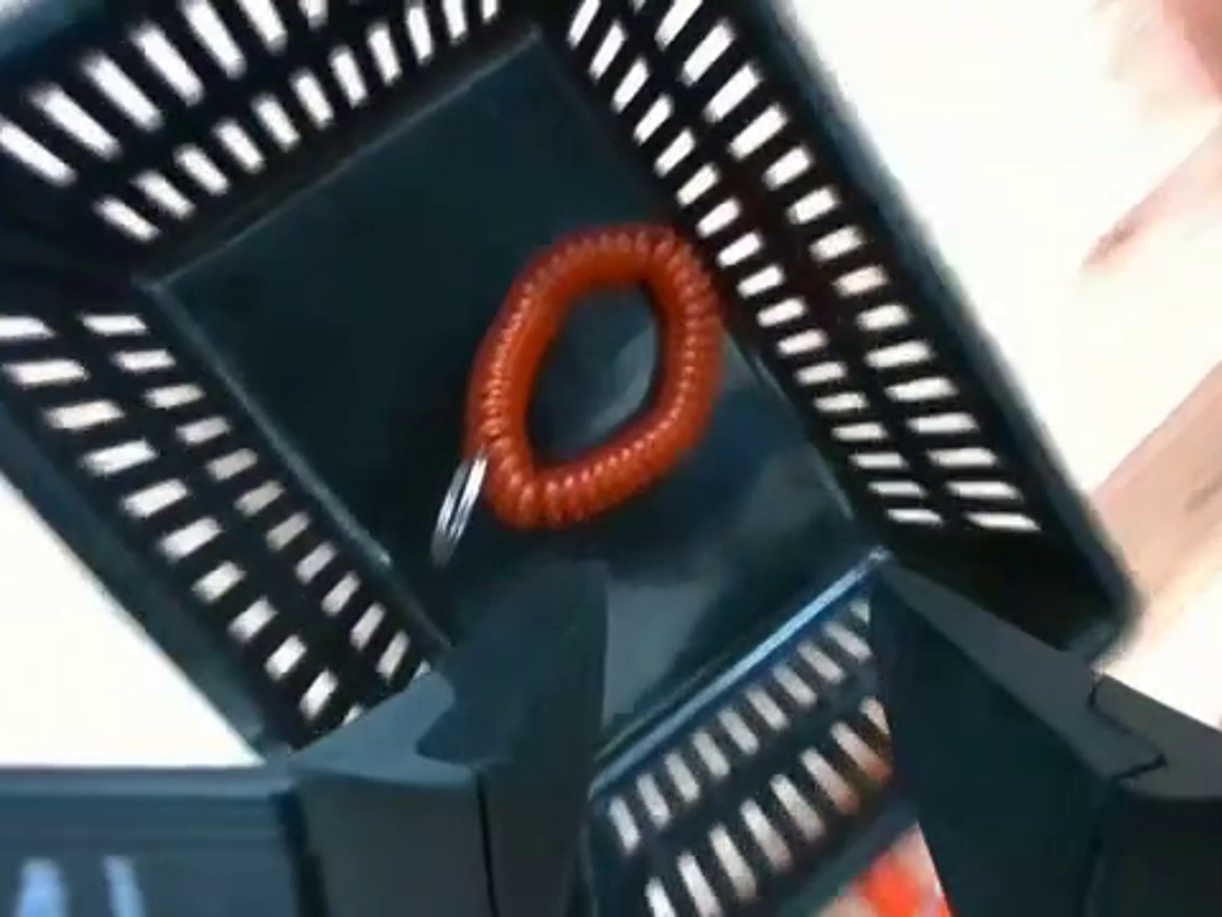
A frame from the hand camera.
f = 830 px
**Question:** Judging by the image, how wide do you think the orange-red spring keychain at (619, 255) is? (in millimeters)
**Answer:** Approx. 44 millimeters

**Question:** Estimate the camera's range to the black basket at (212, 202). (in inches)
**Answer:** Approx. 5.4 inches

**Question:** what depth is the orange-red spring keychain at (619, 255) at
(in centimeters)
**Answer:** Approx. 15.4 centimeters

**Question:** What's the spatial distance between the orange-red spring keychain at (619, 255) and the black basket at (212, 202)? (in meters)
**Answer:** Approx. 0.070 meters

